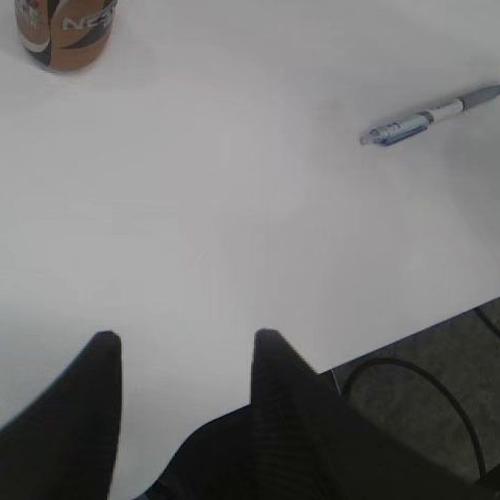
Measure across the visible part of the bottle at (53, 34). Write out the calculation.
Actual span ≈ 5.1 cm
Opposite edges: (21, 34), (108, 34)
Span in the image = 108 - 21 = 87 px
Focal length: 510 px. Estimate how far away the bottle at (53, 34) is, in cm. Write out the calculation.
Depth = focal length · actual span / span in the image = 510 · 5.1 / 87 = 29.9 cm
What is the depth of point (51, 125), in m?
0.328
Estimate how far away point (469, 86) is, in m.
0.420
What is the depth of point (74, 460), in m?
0.074
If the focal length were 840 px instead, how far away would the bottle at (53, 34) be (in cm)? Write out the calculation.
Depth = focal length · actual span / span in the image = 840 · 5.1 / 87 = 49.2 cm
